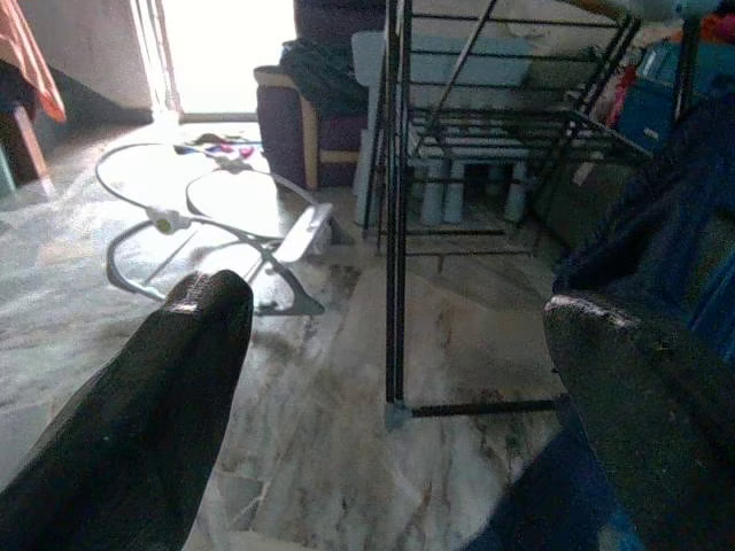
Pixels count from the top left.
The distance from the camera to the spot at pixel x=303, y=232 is 47 in.
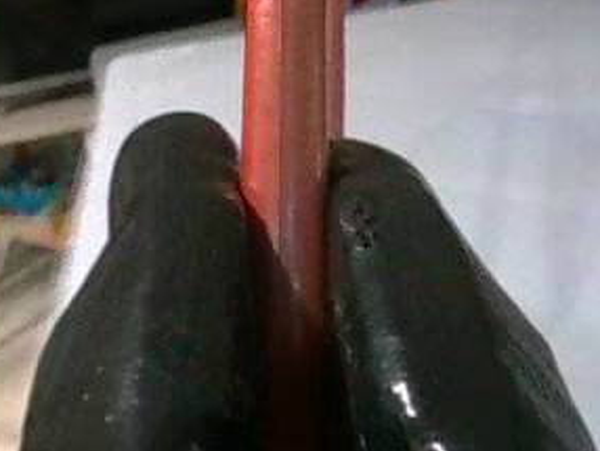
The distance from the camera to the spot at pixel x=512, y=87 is 21 in.
